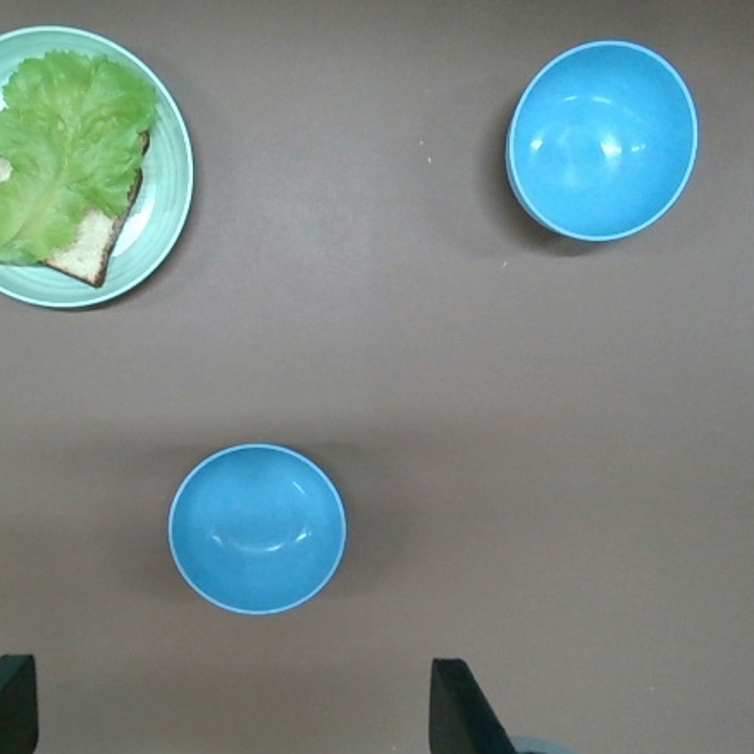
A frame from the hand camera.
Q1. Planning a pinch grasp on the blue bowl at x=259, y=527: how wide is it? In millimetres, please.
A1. around 137 millimetres

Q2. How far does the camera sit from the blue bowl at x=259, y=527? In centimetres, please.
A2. around 55.0 centimetres

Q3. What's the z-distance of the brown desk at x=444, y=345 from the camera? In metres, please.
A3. around 0.538 metres

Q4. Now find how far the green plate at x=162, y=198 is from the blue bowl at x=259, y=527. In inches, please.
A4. around 10.7 inches

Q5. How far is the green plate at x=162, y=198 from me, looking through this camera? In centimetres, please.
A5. around 50.9 centimetres

